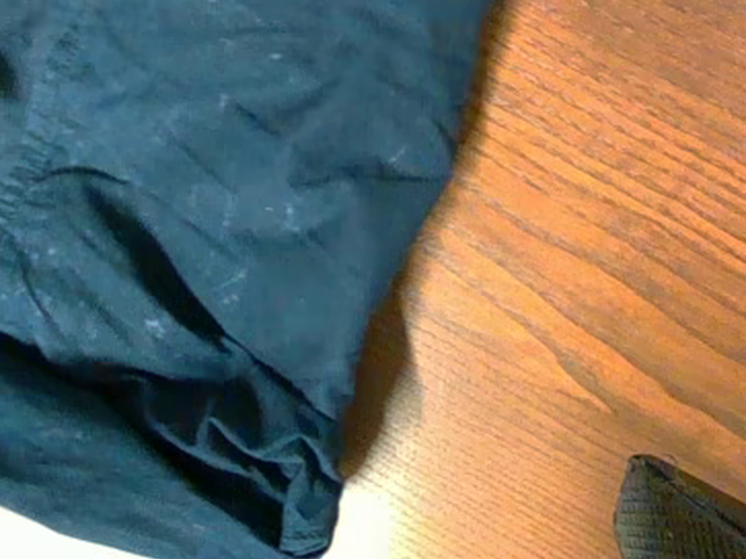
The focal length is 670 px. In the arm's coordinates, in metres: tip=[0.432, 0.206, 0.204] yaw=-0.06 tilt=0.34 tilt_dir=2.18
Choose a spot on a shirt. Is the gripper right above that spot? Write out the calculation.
Shirt: at (188, 169)
Going straight down, the gripper lands at: (386, 278)
Error right in the image ≈ -0.089 m
Error up in the image ≈ 0.046 m
Image right, in the arm's axes = (cos(yaw), sin(yaw)) = (cos(-0.06), sin(-0.06)) = (0.998, -0.060)
Image up, in the arm's axes = (-sin(yaw), cos(yaw)) = (0.060, 0.998)
Move = error right × image right + error up × image up = -0.089 × (0.998, -0.060) + 0.046 × (0.060, 0.998) = (-0.086, 0.051) m
Target = tip + move = (0.432, 0.206) + (-0.086, 0.051) = (0.346, 0.257) m
Distance to move = √((-0.086)² + 0.051²) = 0.100 m
Lined up (within 0.02 m)? 0.100 ≥ 0.02, so no
